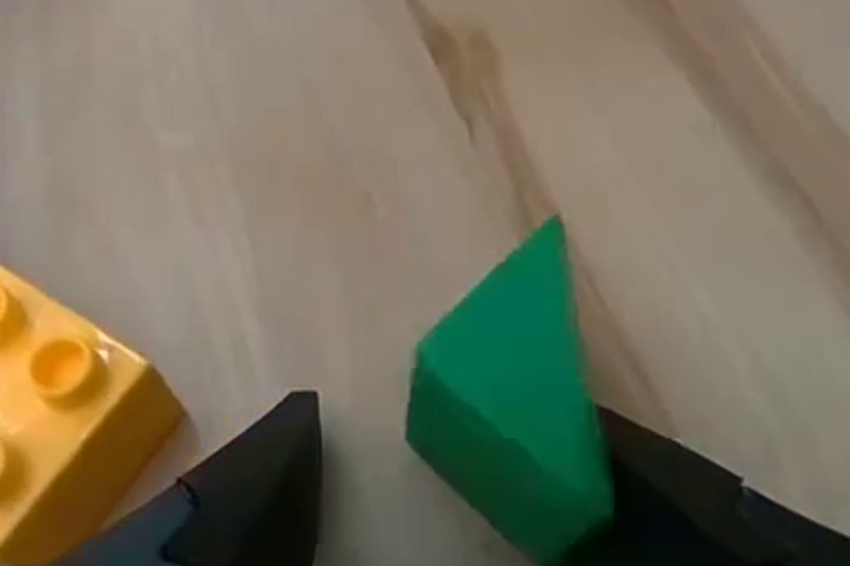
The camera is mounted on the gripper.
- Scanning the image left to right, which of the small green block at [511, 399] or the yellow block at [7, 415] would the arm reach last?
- the small green block
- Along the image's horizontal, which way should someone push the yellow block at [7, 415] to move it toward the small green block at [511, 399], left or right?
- right
